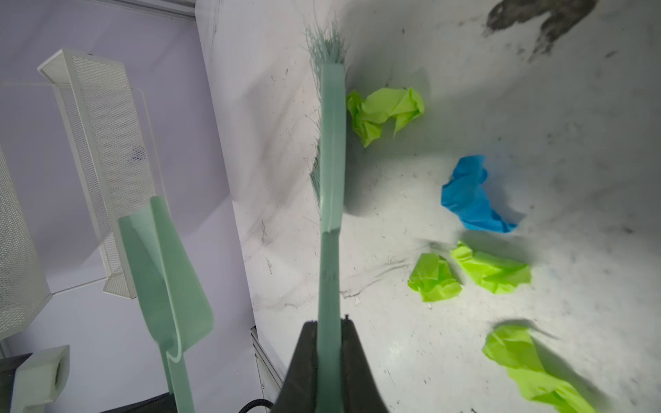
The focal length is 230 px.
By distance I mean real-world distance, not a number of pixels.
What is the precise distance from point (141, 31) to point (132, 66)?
0.069 meters

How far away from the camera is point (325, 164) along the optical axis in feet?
0.300

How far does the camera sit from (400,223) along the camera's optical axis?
15.7cm

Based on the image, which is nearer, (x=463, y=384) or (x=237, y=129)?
(x=463, y=384)

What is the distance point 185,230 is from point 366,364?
558mm

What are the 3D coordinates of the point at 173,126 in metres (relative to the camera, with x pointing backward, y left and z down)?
(-0.492, 0.323, -0.145)

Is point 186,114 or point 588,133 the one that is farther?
point 186,114

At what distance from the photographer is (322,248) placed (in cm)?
9.0

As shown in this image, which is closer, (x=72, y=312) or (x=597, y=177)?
(x=597, y=177)

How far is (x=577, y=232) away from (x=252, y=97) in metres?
0.334

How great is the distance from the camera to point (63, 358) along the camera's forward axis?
0.621ft

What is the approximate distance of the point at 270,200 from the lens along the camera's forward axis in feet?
1.104

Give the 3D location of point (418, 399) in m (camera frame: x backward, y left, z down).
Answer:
(-0.174, -0.069, 0.140)

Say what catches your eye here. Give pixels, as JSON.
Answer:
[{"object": "matching mint-green hand brush", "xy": [332, 143]}]

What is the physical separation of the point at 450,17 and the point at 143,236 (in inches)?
13.01

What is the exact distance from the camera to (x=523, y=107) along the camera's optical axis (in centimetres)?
9.5

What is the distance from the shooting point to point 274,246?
14.14 inches

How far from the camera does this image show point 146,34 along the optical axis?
461 millimetres
